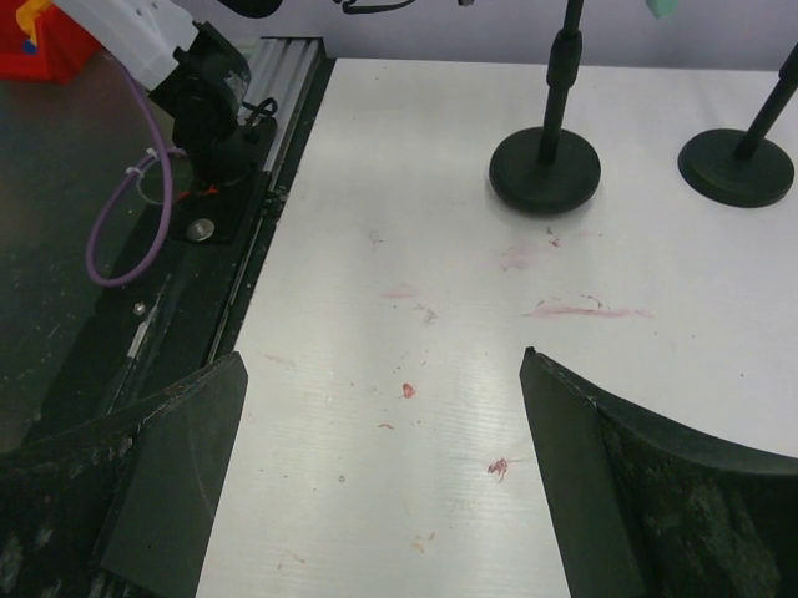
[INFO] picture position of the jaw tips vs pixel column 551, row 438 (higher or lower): higher
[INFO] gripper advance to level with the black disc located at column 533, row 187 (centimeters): 32.5
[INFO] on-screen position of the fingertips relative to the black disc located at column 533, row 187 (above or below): below
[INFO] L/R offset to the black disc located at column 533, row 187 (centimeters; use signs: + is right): 14.1
